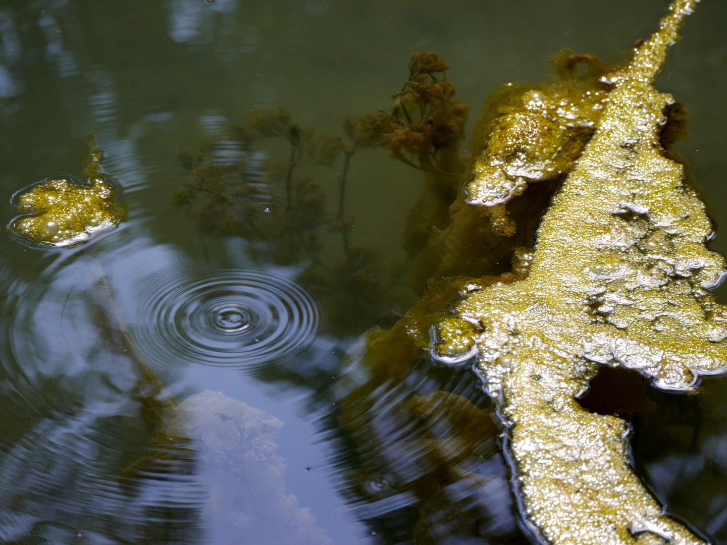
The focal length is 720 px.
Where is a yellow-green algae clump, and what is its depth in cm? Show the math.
Location: (536, 130)
Edges: (467, 200), (602, 63)
Span in the image = √((602 − 467)² + (200 − 63)²) = 192 px
Actual span ≈ 16.0 cm
Depth = focal length × actual span / span in the image = 720 × 16.0 / 192 = 60.0 cm
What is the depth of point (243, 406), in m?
0.47
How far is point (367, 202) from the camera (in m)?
0.59
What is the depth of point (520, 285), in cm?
51.2
